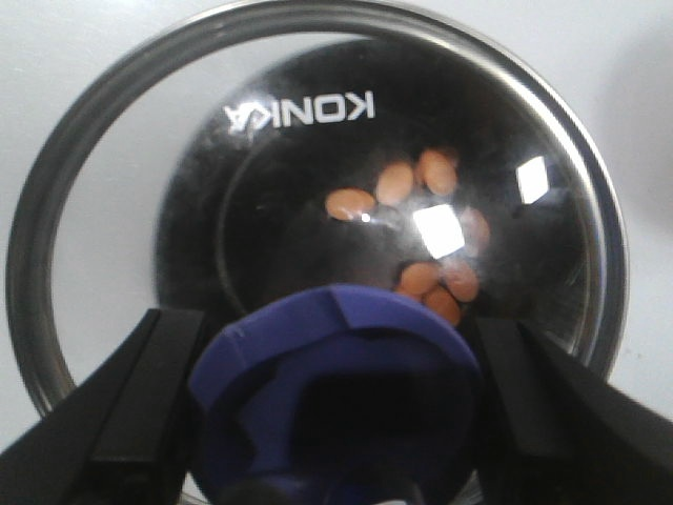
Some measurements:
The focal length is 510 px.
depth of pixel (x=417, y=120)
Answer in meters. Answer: Roughly 0.257 meters.
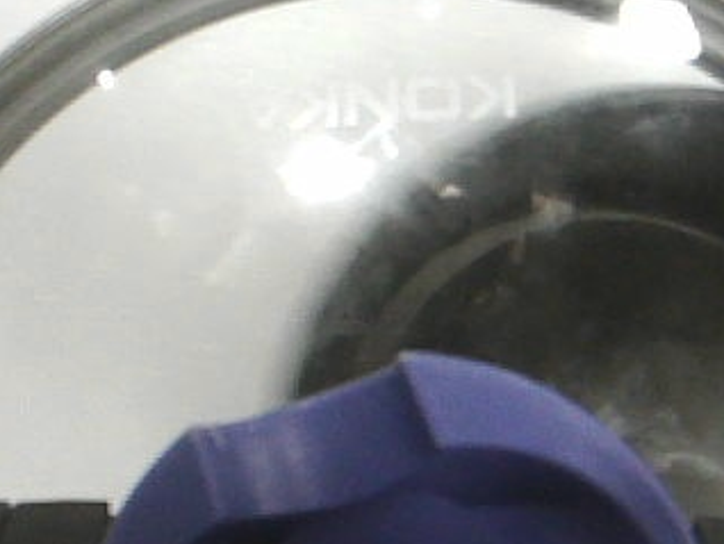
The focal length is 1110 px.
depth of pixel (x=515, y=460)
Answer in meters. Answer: Roughly 0.087 meters.
